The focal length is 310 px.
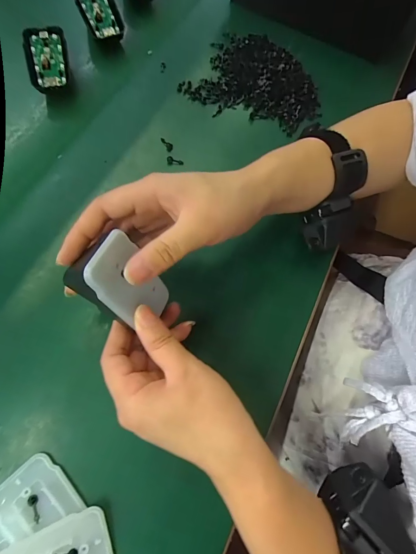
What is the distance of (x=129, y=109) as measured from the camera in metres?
0.37

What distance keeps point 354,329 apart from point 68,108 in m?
0.39

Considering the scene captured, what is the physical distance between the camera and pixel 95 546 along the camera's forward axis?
0.21 meters

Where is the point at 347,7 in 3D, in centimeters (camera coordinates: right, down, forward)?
(17.2, -33.3, 38.4)

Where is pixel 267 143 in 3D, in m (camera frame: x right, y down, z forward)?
(0.070, -0.157, 0.365)

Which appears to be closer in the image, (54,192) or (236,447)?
(236,447)

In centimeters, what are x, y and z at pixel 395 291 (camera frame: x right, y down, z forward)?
(16.2, 1.2, 26.8)

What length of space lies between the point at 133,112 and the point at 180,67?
0.08 metres

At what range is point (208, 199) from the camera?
0.20 meters

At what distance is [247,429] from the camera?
0.590 feet

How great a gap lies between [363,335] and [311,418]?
0.10 metres

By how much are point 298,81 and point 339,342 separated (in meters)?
0.31

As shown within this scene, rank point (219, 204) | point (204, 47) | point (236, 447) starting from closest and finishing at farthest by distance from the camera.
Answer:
point (236, 447) < point (219, 204) < point (204, 47)

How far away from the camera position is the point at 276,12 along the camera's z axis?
418mm

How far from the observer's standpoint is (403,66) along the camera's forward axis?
414 millimetres

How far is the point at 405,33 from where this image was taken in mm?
391

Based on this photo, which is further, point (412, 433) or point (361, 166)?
point (361, 166)

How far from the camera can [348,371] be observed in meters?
0.29

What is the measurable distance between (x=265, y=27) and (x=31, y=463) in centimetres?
55.0

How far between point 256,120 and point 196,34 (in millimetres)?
149

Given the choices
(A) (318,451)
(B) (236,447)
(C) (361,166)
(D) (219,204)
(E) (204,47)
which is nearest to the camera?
(B) (236,447)

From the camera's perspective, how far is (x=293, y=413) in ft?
1.06
